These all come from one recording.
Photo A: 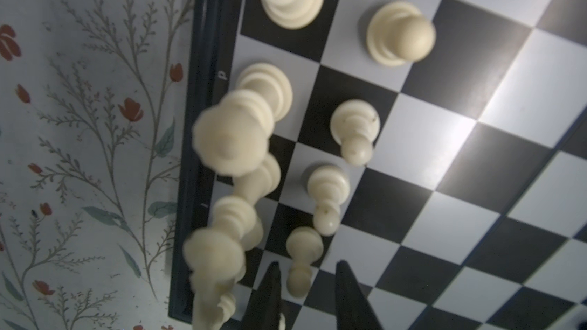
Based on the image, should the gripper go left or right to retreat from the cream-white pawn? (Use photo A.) left
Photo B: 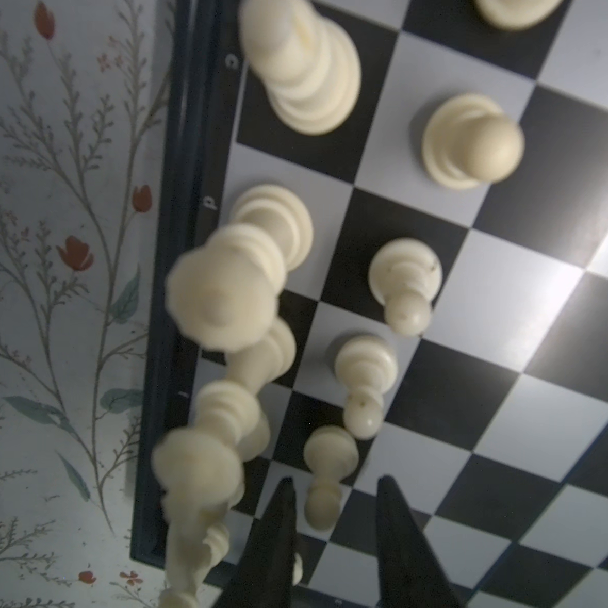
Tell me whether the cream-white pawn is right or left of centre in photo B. right
